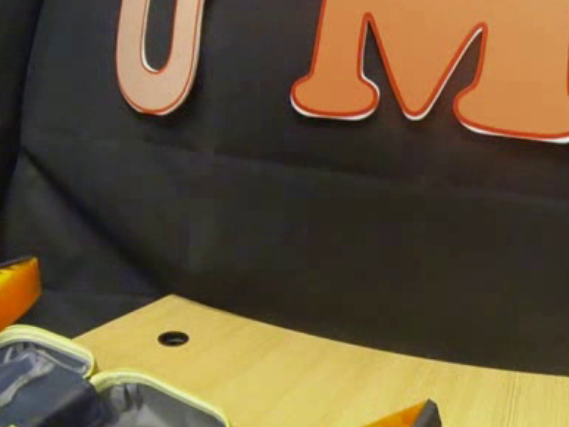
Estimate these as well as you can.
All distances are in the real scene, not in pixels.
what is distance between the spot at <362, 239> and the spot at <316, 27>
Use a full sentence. Taking depth into account, the spot at <362, 239> and the spot at <316, 27> are 30.2 cm apart.
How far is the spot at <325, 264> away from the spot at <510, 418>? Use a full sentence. As the crow flies, the spot at <325, 264> to the spot at <510, 418> is 33.1 cm.
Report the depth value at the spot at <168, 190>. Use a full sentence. The spot at <168, 190> appears at a camera distance of 77.3 cm.
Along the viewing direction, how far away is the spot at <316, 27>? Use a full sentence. Seen from the camera, the spot at <316, 27> lies at a depth of 54.5 cm.
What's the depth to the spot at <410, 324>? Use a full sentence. From the lens, the spot at <410, 324> is about 62.2 cm away.
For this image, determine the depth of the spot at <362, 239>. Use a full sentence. In this image, the depth of the spot at <362, 239> is roughly 60.2 cm.
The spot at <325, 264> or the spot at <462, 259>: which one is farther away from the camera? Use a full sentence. Between the spot at <325, 264> and the spot at <462, 259>, the more distant from the lens is the spot at <325, 264>.
